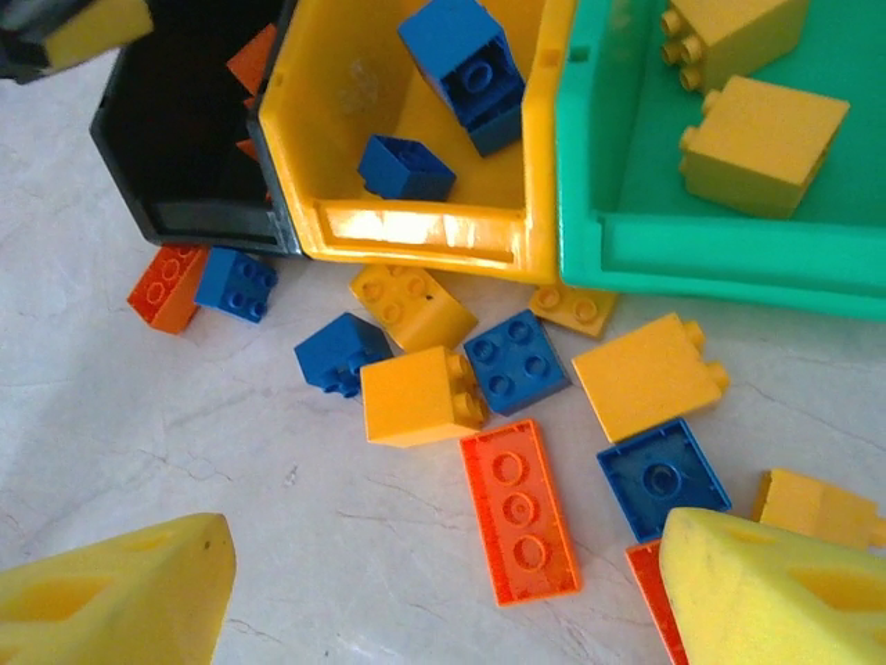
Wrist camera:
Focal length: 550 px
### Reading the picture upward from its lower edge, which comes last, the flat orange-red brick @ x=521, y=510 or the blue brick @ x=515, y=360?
The blue brick

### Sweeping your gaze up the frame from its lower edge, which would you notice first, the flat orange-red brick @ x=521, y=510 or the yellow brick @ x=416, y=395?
The flat orange-red brick

